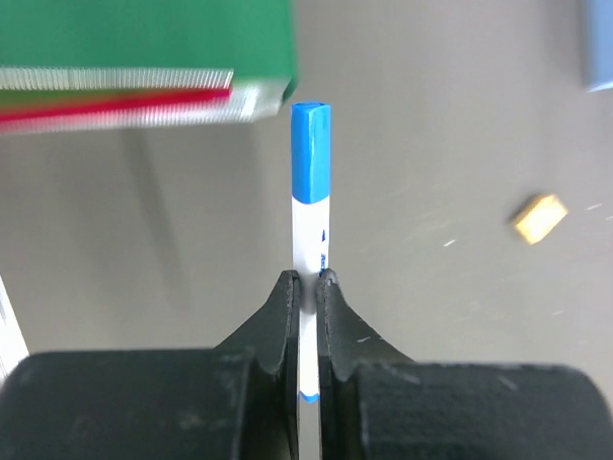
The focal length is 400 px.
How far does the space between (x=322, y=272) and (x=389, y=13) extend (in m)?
0.228

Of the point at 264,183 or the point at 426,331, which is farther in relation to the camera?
the point at 426,331

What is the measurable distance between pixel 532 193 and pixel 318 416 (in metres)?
0.247

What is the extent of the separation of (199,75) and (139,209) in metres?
0.127

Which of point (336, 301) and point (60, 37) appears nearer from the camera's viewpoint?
point (336, 301)

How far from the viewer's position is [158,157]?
27.1 centimetres

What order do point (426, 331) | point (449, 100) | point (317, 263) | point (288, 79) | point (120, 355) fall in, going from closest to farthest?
point (120, 355), point (317, 263), point (288, 79), point (449, 100), point (426, 331)

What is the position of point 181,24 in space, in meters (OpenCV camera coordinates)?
(-0.056, -0.092, 0.176)

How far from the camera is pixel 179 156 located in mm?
273

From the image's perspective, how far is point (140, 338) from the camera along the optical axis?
0.283 metres

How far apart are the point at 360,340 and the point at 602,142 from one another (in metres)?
0.344

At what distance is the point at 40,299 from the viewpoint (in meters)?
0.270

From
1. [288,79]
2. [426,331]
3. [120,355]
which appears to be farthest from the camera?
[426,331]

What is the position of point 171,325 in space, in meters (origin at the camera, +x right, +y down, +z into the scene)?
(-0.098, 0.069, 0.286)

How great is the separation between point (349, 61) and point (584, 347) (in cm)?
31.4

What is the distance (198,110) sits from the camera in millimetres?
263

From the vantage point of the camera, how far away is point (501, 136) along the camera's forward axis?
306mm

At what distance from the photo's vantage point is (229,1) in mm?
185

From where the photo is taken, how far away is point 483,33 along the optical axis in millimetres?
294

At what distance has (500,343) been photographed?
0.329 m

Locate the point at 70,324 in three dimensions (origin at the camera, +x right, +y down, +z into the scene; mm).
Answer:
(-166, 66, 275)

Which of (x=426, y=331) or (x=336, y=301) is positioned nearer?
(x=336, y=301)

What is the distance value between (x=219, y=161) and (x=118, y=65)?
115 millimetres
